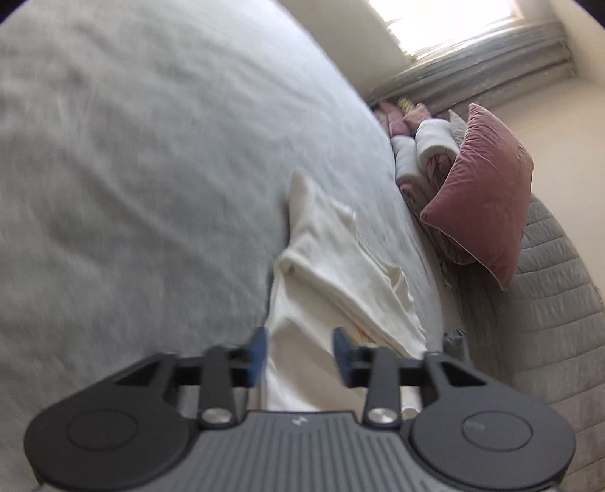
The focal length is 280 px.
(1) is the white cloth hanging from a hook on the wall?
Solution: no, the white cloth is lying on the grey bed sheet.
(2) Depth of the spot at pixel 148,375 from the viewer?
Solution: 8.0cm.
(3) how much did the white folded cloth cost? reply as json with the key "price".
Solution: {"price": "can't tell from the photo"}
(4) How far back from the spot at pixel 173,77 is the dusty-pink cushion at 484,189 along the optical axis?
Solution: 53.5cm.
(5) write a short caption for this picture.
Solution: a robot gripper reaches toward a white cloth on a grey bed, with cushions and a window beyond.
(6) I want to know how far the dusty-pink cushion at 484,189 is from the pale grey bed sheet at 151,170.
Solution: 91.6cm.
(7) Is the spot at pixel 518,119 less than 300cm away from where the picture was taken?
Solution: Yes.
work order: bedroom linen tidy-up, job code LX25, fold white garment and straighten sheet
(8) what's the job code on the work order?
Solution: LX25
